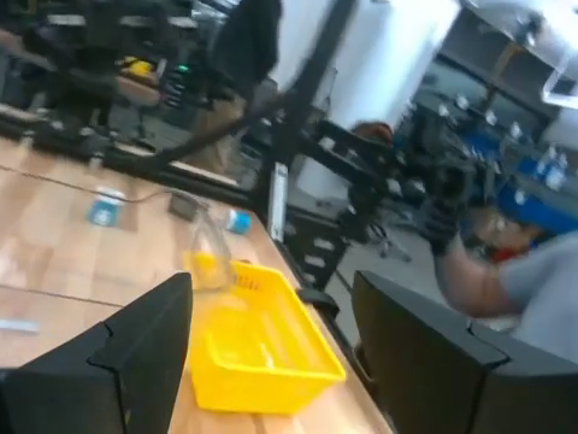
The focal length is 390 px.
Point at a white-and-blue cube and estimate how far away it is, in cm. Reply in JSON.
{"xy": [104, 211], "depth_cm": 49.3}
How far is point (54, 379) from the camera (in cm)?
4.1
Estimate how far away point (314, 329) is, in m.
0.35
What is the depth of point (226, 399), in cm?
29.4
